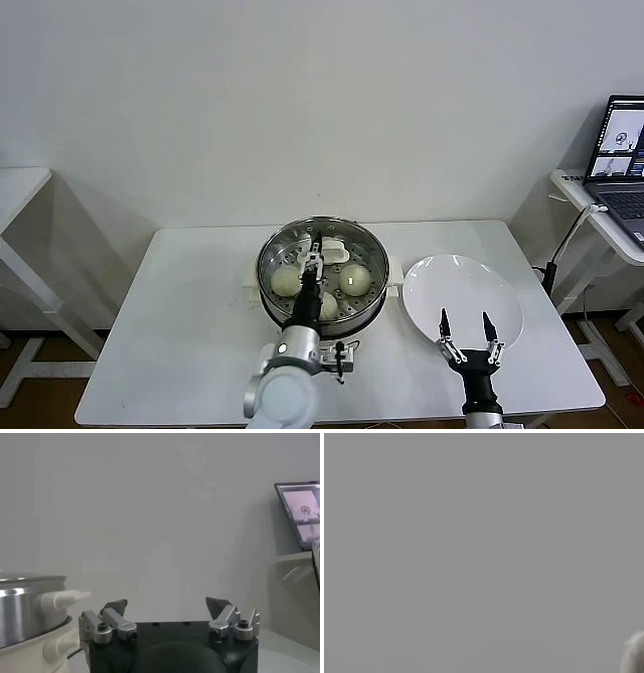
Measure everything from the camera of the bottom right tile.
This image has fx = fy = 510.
Depth of the surface at column 480, row 581 from the viewer? Report lengths in mm. Number only.
522
Is the separation between the surface at column 370, row 658 and the camera under 300 mm?
no
Guess how far the surface at column 364, row 546 is from the lens. Report lengths in mm. Number only.
543
What depth does the camera see the surface at column 522, row 453 at? Report lengths in mm. Number only.
539
What is the depth value of the surface at column 609, row 605? Report lengths in mm. Number only.
501
From where this photo was taken, how far away is the surface at column 392, row 666? Report lengths in mm. Number only.
520
